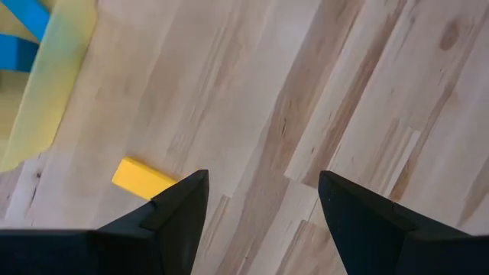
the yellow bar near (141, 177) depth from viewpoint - 26.1 cm
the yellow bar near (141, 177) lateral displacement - 12.1 cm left
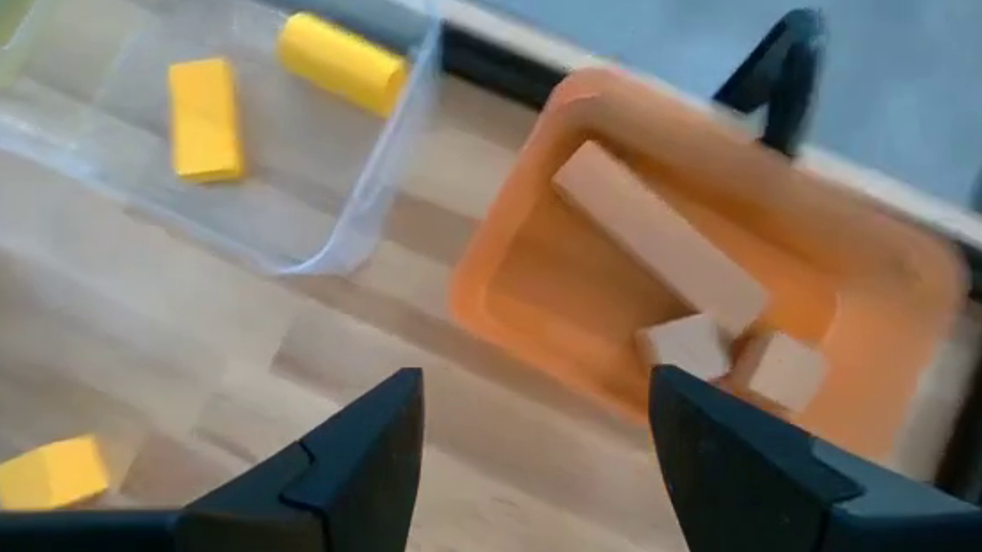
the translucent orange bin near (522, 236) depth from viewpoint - 30.7 cm
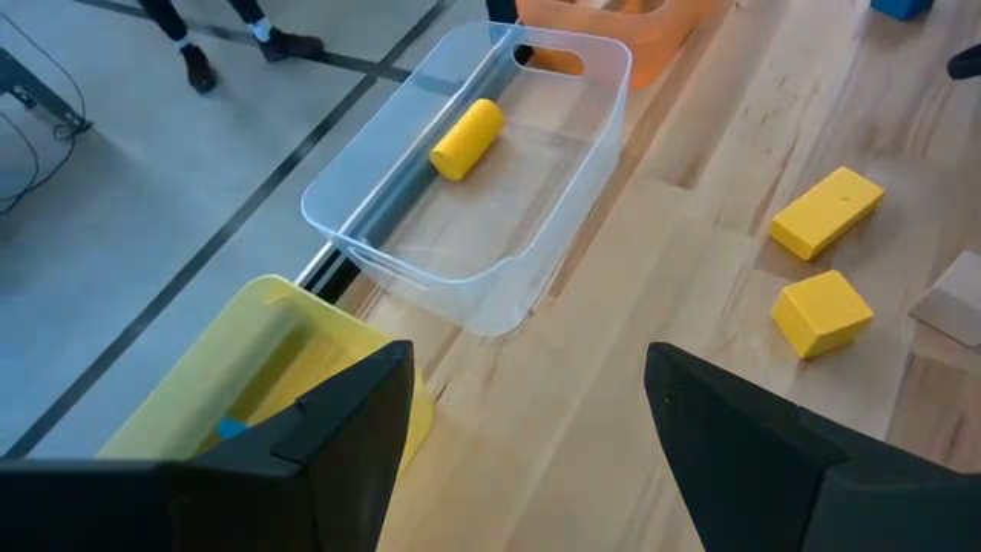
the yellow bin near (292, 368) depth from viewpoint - 32.8 cm
